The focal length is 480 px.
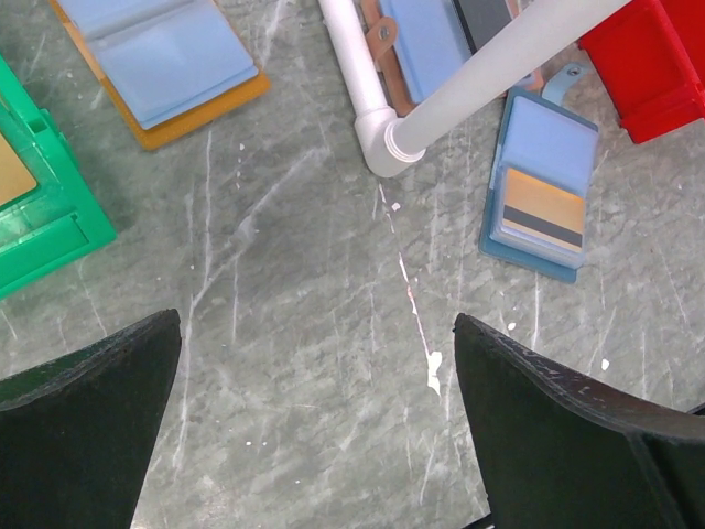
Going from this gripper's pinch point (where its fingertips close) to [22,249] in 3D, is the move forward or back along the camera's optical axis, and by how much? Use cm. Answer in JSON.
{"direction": "forward", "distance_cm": 10.2}

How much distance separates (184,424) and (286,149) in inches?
8.22

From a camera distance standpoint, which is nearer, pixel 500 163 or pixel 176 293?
pixel 176 293

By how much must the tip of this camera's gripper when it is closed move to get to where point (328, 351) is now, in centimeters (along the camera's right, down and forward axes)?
(-0.6, 4.5, 20.0)

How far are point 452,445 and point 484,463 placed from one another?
0.271 m

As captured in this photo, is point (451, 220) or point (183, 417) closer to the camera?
point (183, 417)

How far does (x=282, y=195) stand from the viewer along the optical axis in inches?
13.92

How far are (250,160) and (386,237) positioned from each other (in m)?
0.119

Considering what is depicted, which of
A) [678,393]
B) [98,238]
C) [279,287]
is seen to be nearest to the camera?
[98,238]

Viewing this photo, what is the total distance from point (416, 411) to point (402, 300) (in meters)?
0.086

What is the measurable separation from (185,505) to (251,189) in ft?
0.717

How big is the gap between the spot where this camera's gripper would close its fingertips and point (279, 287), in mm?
198

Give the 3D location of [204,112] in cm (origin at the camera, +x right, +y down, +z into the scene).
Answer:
(-10.6, -10.8, 33.5)

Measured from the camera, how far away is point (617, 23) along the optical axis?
446mm

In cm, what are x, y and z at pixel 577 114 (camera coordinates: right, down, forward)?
(22.0, -14.7, 47.1)

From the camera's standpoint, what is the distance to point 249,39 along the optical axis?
36.2 centimetres

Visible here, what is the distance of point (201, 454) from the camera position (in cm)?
30.9

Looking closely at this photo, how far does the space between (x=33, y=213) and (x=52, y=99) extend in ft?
0.259

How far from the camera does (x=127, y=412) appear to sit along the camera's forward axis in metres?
0.110

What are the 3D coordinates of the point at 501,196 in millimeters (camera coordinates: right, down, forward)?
(125, -57, 405)

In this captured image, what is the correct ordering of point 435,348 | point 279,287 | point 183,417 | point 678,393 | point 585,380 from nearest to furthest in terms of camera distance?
1. point 585,380
2. point 183,417
3. point 279,287
4. point 435,348
5. point 678,393

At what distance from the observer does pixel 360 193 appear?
0.376 meters

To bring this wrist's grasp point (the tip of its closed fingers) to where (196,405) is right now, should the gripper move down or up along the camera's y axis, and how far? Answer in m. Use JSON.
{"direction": "down", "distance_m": 0.075}

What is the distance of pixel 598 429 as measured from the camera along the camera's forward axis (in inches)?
2.74

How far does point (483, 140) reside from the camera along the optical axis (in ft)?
1.396

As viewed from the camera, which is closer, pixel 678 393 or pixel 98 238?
pixel 98 238

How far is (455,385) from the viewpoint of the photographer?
381 mm
